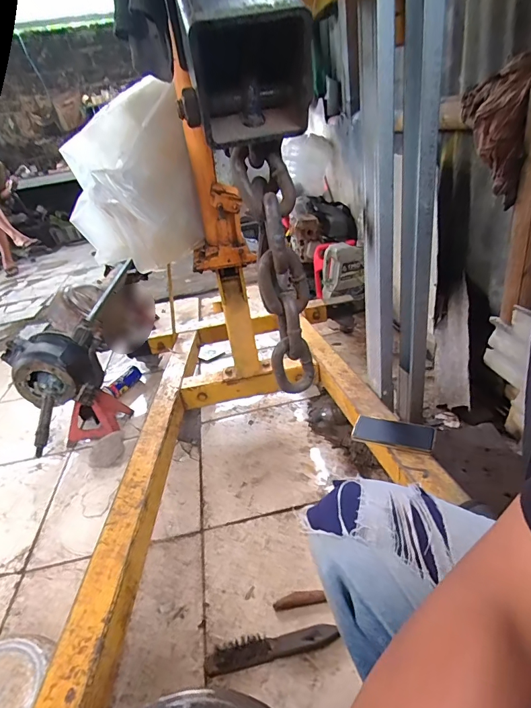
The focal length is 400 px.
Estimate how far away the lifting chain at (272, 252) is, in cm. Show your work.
Edges: (253, 147), (304, 392)
Actual span across the view: about 18.6 cm
Span in pixels = sqrt((304 - 253)^2 + (392 - 147)^2) = 250 px
Distance = focal length * actual span / span in pixels = 400 * 18.6 / 250 = 29.8 cm
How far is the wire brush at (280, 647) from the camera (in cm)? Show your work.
Edges: (204, 663), (337, 628)
Actual span across the view: about 23.8 cm
Span in pixels = sqrt((337 - 204)^2 + (663 - 628)^2) = 138 px
Distance = focal length * actual span / span in pixels = 400 * 23.8 / 138 = 69.0 cm
